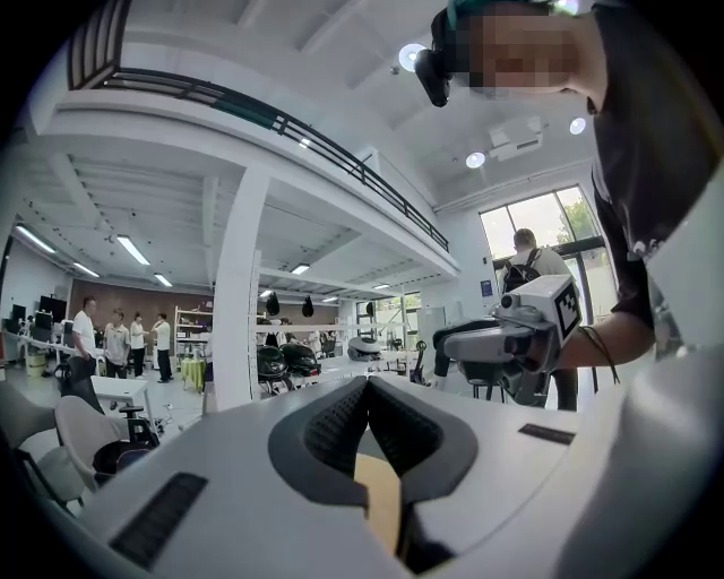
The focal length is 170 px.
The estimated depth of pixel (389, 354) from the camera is 2.25 m.
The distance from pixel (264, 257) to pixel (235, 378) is 3.04 m.
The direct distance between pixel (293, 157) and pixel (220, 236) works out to 2.03 m.
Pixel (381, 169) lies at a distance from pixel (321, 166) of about 2.65 m.
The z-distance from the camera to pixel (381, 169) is 3.46 m.
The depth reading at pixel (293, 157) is 1.31 m.
